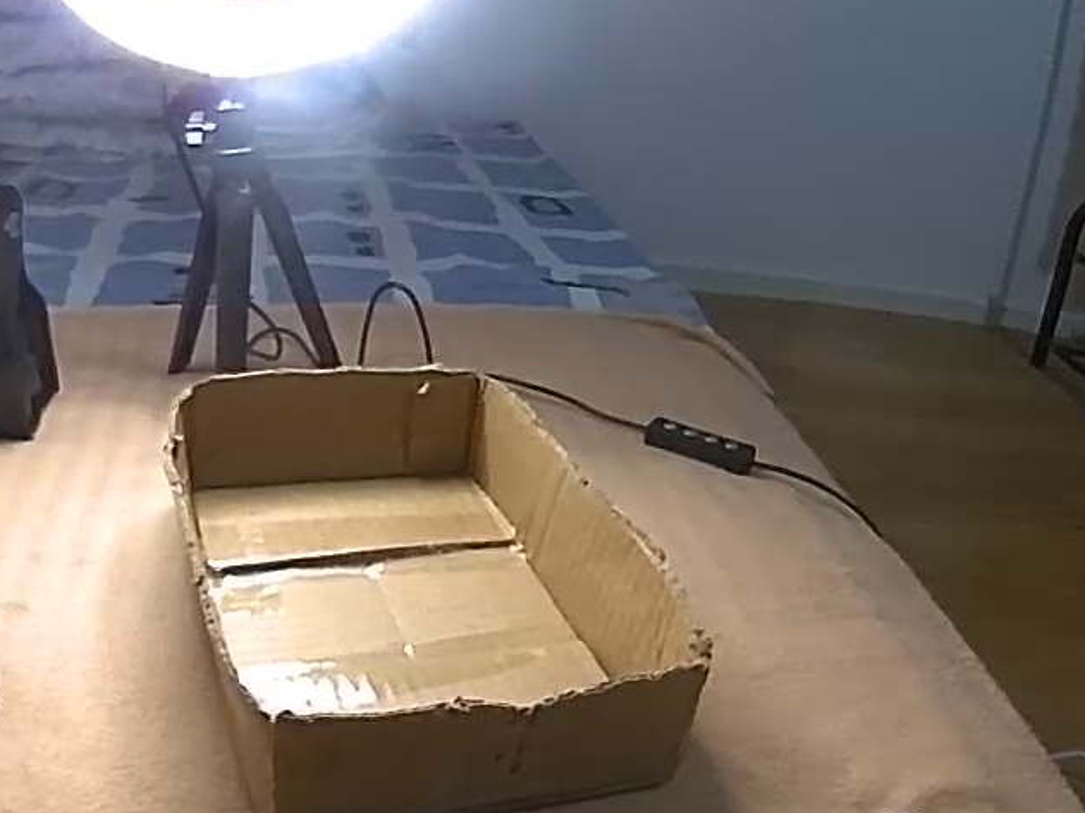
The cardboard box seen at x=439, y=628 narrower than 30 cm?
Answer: yes
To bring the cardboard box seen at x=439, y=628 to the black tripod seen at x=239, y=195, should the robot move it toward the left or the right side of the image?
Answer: left
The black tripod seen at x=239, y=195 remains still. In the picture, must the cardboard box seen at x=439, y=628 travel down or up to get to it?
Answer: up
